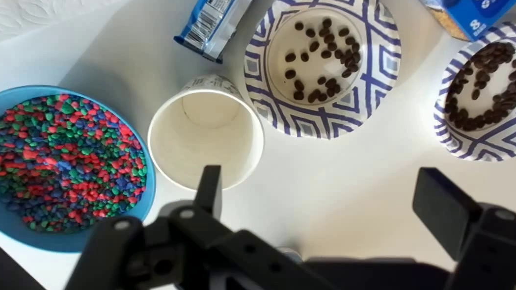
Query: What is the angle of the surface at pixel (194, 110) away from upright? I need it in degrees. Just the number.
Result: 84
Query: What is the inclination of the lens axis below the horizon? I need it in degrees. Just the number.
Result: 64
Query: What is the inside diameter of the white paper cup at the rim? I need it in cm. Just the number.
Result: 8.3
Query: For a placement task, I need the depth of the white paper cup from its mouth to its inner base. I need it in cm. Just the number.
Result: 10.8
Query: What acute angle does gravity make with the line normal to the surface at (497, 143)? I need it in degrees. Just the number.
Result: 64
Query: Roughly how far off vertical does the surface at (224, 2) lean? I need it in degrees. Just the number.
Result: 69
